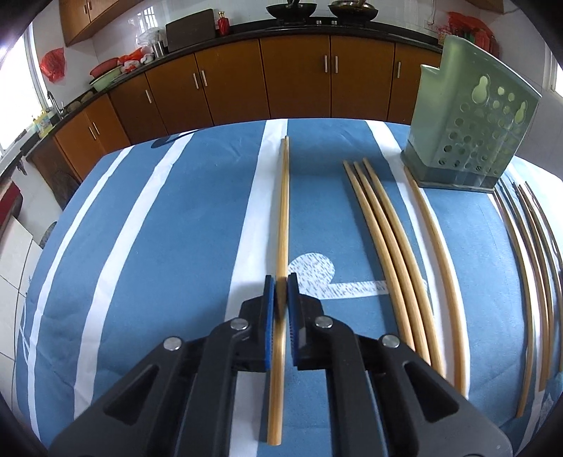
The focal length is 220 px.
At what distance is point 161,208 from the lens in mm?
185

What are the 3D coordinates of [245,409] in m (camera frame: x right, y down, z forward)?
(-0.019, 0.099, 0.087)

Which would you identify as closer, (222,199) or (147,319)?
(147,319)

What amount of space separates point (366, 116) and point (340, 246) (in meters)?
1.361

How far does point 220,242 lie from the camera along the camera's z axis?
15.6 cm

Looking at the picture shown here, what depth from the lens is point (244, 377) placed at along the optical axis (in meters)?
0.099

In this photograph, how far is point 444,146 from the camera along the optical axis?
0.137 m

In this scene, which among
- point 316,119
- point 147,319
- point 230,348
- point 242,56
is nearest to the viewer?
point 230,348

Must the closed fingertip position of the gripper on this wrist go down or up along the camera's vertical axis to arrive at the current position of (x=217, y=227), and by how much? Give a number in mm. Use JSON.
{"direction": "up", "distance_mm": 36}

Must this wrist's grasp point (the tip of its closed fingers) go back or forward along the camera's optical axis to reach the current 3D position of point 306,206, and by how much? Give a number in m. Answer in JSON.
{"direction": "forward", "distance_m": 0.039}

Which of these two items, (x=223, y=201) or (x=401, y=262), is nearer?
(x=401, y=262)

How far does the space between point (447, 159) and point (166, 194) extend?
0.274 m

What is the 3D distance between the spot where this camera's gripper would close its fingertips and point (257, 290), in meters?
0.015

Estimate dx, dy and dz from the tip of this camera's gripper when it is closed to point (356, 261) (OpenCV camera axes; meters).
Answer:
(0.051, -0.014, 0.006)

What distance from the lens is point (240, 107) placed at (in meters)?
1.176

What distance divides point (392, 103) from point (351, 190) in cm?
133.1

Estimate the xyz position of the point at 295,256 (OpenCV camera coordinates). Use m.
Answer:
(0.010, 0.018, 0.143)

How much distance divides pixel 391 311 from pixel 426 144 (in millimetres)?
144

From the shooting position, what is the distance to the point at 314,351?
66 mm

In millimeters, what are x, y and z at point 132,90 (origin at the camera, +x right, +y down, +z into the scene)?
(-1018, -956, 983)

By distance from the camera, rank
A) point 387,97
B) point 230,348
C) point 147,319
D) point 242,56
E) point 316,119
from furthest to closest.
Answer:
point 387,97 → point 242,56 → point 316,119 → point 147,319 → point 230,348

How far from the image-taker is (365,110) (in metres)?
1.135

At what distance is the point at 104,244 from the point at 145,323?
11.1 centimetres

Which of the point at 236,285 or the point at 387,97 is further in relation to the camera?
the point at 387,97

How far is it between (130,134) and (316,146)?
1.755m

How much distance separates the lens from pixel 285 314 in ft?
0.382

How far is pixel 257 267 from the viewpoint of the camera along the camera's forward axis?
14.1 centimetres
